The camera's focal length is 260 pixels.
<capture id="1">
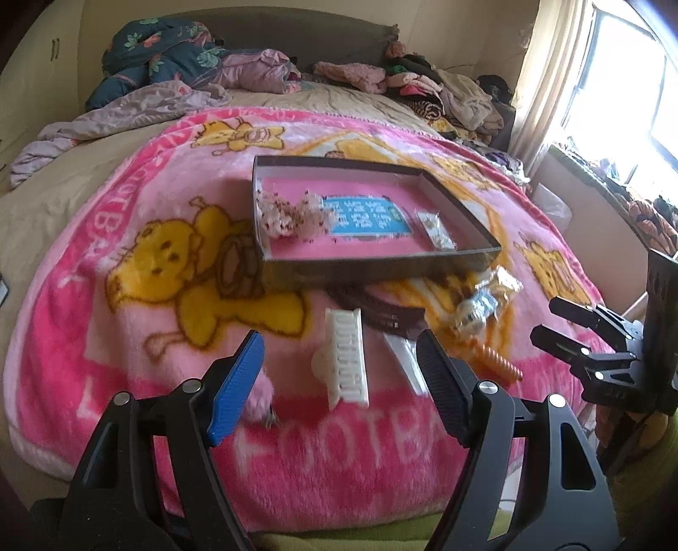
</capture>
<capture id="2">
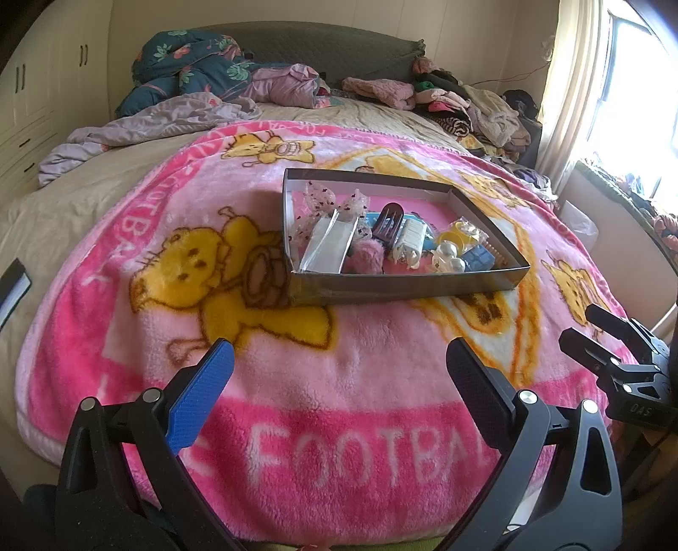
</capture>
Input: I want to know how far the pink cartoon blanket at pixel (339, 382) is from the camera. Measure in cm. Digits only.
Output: 19.2
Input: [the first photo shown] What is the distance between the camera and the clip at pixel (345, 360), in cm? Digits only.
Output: 17.5
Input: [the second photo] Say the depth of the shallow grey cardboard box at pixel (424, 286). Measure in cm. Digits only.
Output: 24.4
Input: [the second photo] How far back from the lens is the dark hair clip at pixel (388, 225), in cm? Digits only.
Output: 30.6
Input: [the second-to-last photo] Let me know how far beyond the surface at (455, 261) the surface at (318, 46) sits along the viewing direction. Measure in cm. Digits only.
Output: 112.9
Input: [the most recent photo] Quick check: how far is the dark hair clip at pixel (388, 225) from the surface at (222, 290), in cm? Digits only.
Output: 19.9
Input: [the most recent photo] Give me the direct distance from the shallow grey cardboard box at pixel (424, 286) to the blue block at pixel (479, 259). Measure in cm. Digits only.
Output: 9.3
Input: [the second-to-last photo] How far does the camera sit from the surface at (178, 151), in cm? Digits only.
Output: 39.6
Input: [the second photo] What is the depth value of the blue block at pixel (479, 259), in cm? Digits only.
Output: 27.6
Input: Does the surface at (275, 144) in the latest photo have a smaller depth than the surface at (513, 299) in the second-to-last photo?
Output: no
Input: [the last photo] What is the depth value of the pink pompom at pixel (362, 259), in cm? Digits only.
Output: 24.5
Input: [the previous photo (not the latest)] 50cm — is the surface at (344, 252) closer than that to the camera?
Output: yes
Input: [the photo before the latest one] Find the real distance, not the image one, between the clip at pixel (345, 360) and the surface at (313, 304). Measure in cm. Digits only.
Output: 7.6
